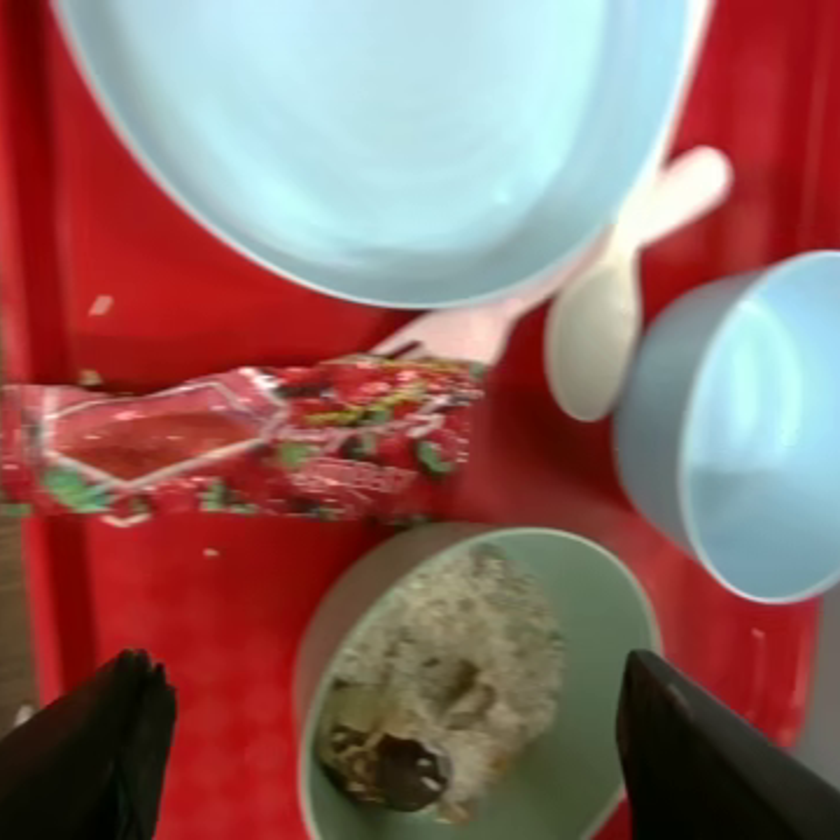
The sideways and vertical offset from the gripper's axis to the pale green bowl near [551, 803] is 52 mm right and 150 mm down.
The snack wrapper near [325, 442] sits 130 mm from the gripper's fingertips.
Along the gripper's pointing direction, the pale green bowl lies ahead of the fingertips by 97 mm.
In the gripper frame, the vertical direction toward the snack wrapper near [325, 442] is down.
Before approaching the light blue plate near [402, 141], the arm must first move 3 mm right and 49 mm up.
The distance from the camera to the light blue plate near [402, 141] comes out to 222 mm.
